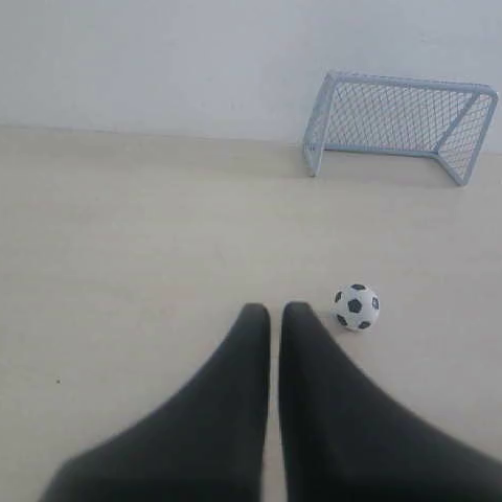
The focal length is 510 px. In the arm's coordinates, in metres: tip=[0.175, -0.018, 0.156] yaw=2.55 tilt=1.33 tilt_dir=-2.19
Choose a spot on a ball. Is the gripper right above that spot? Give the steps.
Ball: at (356, 305)
Where the gripper would land: below the picture
Error right in the picture ≈ 0.076 m
Error up in the picture ≈ 0.198 m
Picture right, in the arm's axes = (cos(yaw), sin(yaw)) = (cos(2.55), sin(2.55)) = (-0.830, 0.558)
Picture up, in the arm's axes = (-sin(yaw), cos(yaw)) = (-0.558, -0.830)
Move = error right * picture right + error up * picture up = 0.076 * (-0.830, 0.558) + 0.198 * (-0.558, -0.830) = (-0.174, -0.122) m
New position = tip + move = (0.175, -0.018) + (-0.174, -0.122) = (0.001, -0.140) m
Length of the move = sqrt((-0.174)^2 + (-0.122)^2) = 0.213 m
Lined up (within 0.02 m)? 0.213 >= 0.02, so no
